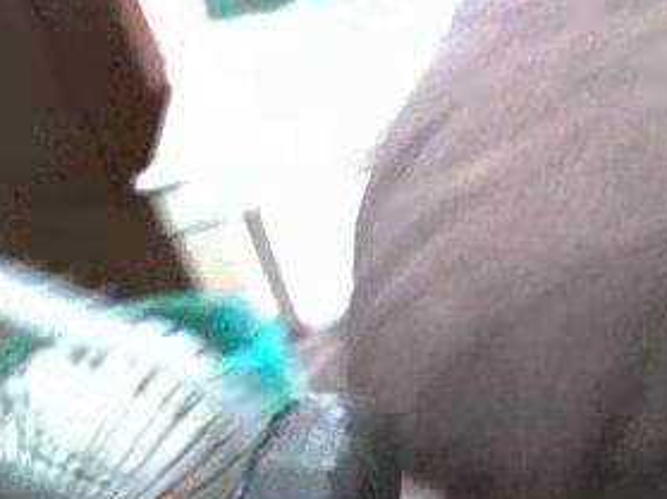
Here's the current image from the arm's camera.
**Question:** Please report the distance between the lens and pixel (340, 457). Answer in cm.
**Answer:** 7.9

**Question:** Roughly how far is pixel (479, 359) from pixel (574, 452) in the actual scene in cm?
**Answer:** 2.3

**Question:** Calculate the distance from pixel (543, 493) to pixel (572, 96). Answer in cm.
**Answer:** 7.4

